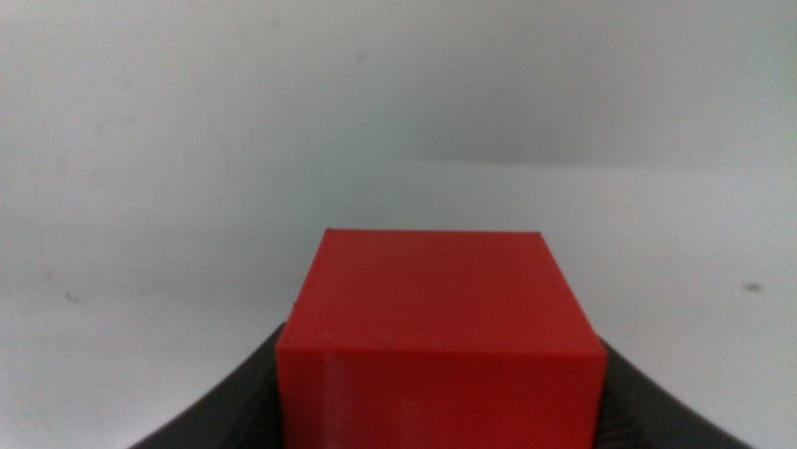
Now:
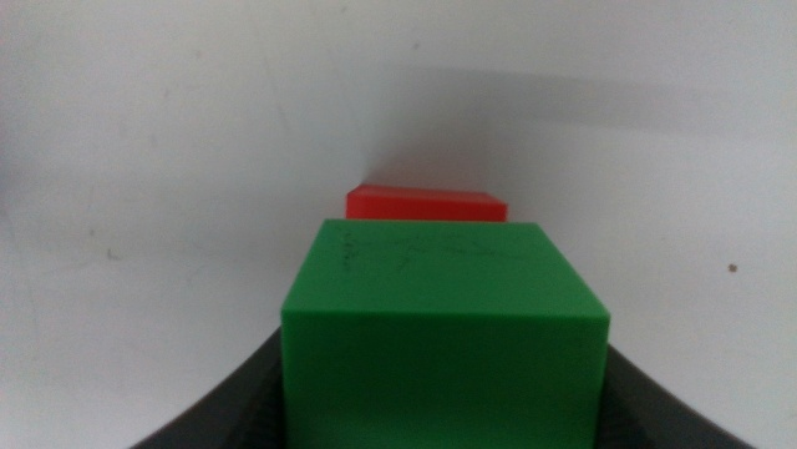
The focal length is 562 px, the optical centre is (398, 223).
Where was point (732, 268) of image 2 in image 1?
[752, 288]
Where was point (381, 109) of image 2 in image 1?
[332, 130]
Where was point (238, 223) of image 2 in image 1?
[193, 261]
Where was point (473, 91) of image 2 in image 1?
[435, 104]
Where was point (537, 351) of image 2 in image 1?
moved
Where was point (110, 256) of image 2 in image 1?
[70, 298]
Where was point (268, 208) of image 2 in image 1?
[222, 244]
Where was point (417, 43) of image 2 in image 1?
[366, 52]
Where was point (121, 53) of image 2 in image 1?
[47, 87]
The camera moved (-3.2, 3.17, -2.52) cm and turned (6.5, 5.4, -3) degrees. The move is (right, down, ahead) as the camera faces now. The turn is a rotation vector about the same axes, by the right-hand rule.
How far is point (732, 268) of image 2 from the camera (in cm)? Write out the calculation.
Same point in image 1: (752, 288)
Lens distortion: small
With the camera's turn undone = (752, 288) rotated by (-6.5, -5.4, 3) degrees = (683, 365)
Disparity in y = 365 - 268 = 97 px
Pixels from centre = 365 - 223 = 142 px
Depth = (focal length × move down - pixels from centre × move ahead) / disparity = (562 × 3.17 - 142 × (-2.52)) / 97 = (1781.54 - (-357.84)) / 97 = 2139.38 / 97 = 22.1 cm
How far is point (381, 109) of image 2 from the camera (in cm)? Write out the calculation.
Same point in image 1: (332, 130)
Lens distortion: small
With the camera's turn undone = (332, 130) rotated by (-6.5, -5.4, 3) degrees = (282, 189)
Disparity in x = 282 - 381 = -99 px
Pixels from centre = 282 - 398 = -116 px
Depth = (focal length × move right - pixels from centre × move ahead) / disparity = (562 × (-3.2) - (-116) × (-2.52)) / (-99) = (-1798.4 - 292.32) / (-99) = -2090.72 / (-99) = 21.1 cm
